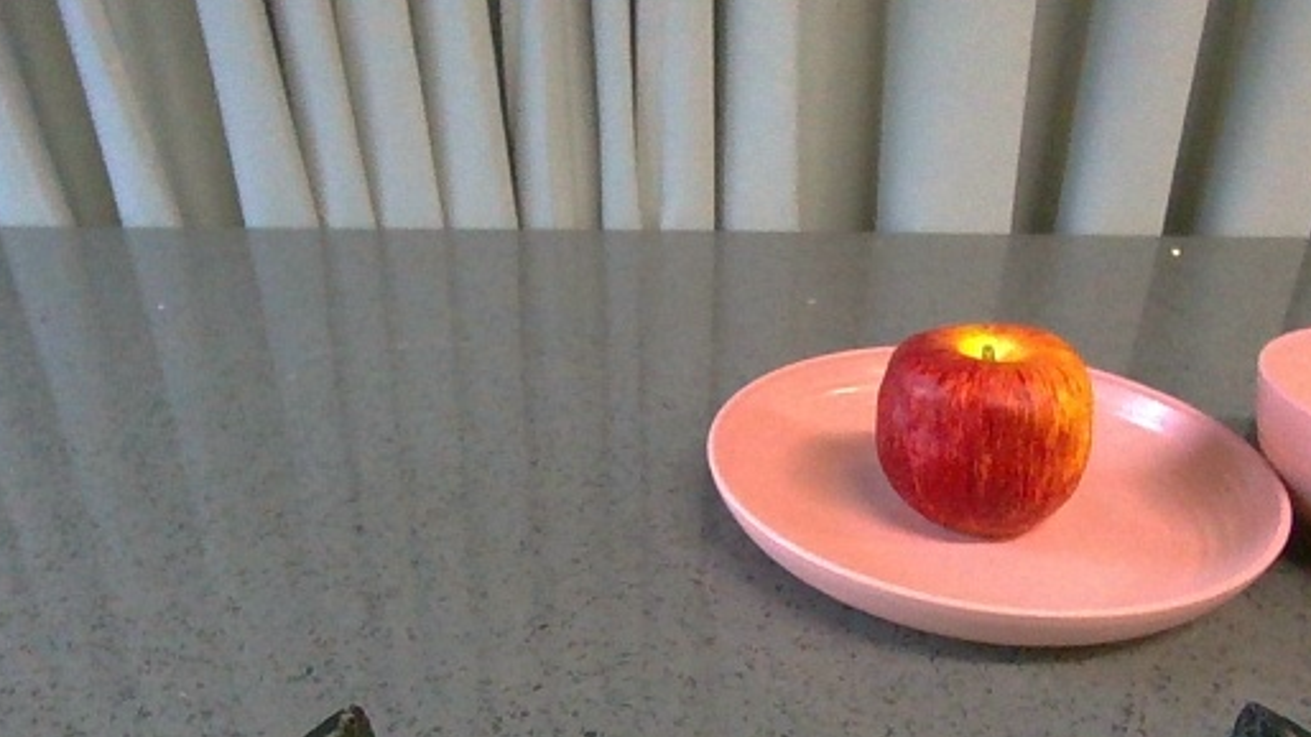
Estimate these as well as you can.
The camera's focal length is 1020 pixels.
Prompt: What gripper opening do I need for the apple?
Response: It's about 6.8 centimetres across.

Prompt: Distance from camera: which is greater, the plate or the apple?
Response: The plate is further.

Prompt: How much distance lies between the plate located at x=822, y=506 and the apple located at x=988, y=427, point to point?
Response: Around 7.5 centimetres, point to point.

